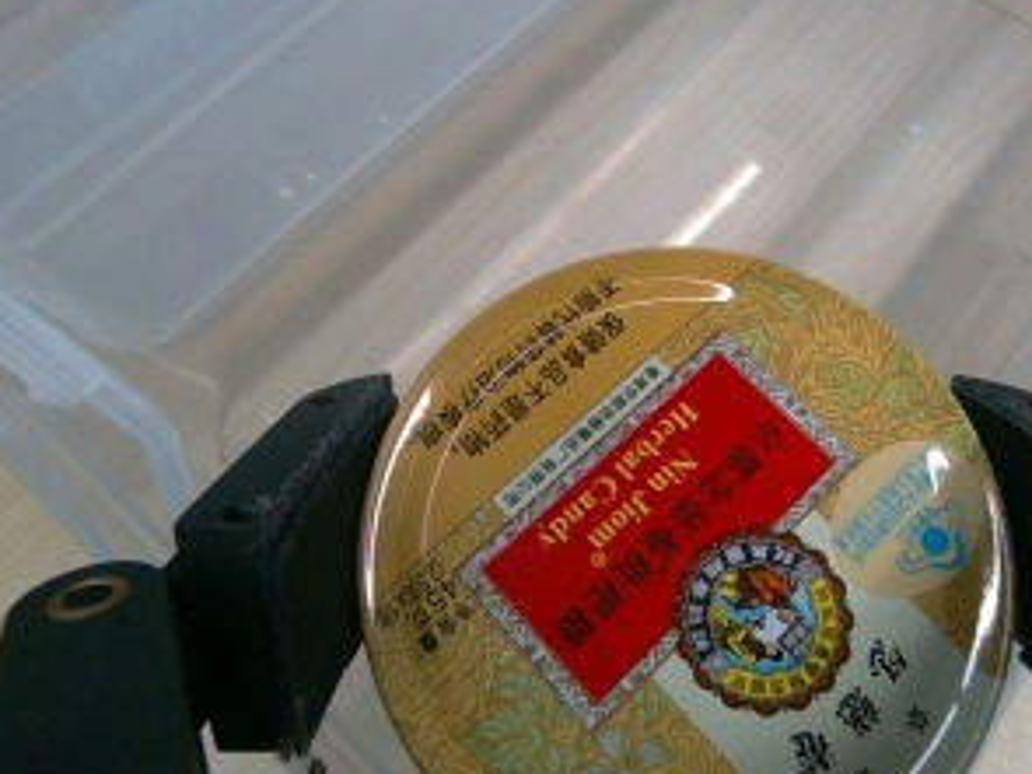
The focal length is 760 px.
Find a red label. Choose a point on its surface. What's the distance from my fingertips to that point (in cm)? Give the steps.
Where the fingertips would meet: at (666, 425), depth ≈ 11.4 cm
Red label: at (718, 460), depth ≈ 7.9 cm
Ahead = object depth − fingertip depth = 7.9 − 11.4 = -3.5 cm
Right of the fingertips ≈ 0.3 cm
Down from the fingertips ≈ 0.1 cm
Total distance = √(ahead² + right² + down²) = √((-3.5)² + 0.3² + 0.1²) = 3.5 cm
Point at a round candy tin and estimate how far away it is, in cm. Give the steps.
Pixel: (687, 548)
Opposite edges: (369, 520), (998, 520)
Span in the image = 998 − 369 = 629 px
Actual span ≈ 6.5 cm
Distance = focal length × actual span ÷ span in the image = 760 × 6.5 ÷ 629 = 7.9 cm
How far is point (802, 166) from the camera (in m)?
0.260
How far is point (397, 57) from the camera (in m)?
0.278
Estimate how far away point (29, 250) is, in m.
0.247
